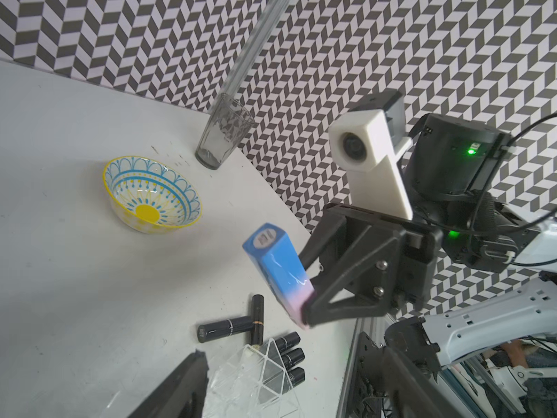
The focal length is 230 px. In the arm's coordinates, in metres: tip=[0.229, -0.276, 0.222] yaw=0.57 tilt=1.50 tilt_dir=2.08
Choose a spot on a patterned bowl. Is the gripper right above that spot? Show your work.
Patterned bowl: pixel (119, 206)
Where the gripper would land: below the picture
Error right in the picture ≈ -0.132 m
Error up in the picture ≈ 0.194 m
Picture right, in the arm's axes = (cos(yaw), sin(yaw)) = (cos(0.57), sin(0.57)) = (0.842, 0.540)
Picture up, in the arm's axes = (-sin(yaw), cos(yaw)) = (-0.540, 0.842)
Move = error right × picture right + error up × picture up = -0.132 × (0.842, 0.540) + 0.194 × (-0.540, 0.842) = (-0.216, 0.092) m
Goal = tip + move = (0.229, -0.276) + (-0.216, 0.092) = (0.013, -0.184) m
Distance to move = √((-0.216)² + 0.092²) = 0.235 m
Lined up (within 0.02 m)? 0.235 ≥ 0.02, so no
